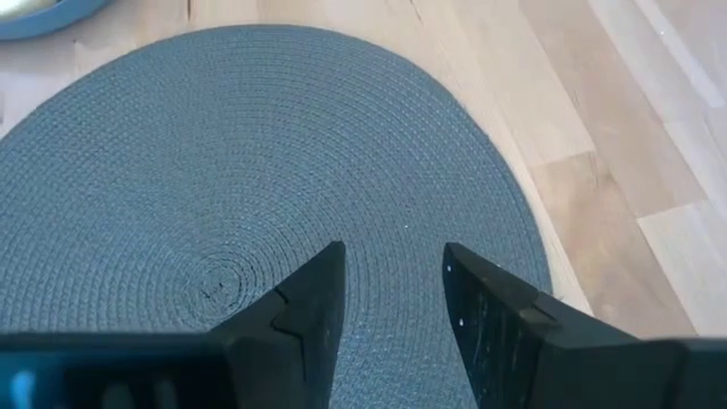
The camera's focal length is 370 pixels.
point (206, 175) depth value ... 22.7 centimetres
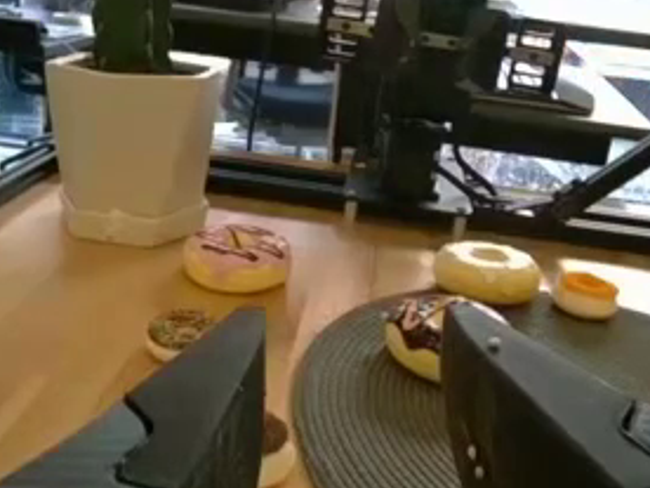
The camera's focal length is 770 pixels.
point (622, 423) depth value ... 7.1 centimetres
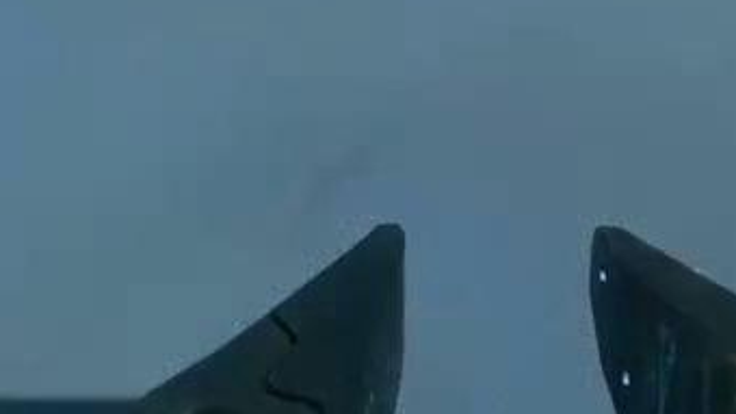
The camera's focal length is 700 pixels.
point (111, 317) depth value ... 21.8 centimetres
